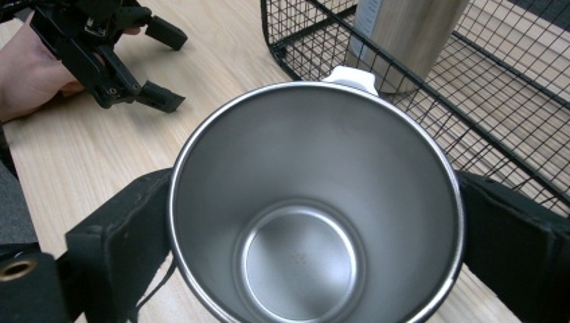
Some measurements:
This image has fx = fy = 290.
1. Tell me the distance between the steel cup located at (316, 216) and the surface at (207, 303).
0.060 meters
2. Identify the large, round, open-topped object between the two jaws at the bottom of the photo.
It is an empty metal cup.
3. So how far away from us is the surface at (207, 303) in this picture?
0.069 meters
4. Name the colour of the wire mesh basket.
Black
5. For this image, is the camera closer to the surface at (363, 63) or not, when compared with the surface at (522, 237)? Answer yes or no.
no
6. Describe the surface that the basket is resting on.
A light wood-grain tabletop
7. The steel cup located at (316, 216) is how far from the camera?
0.119 meters
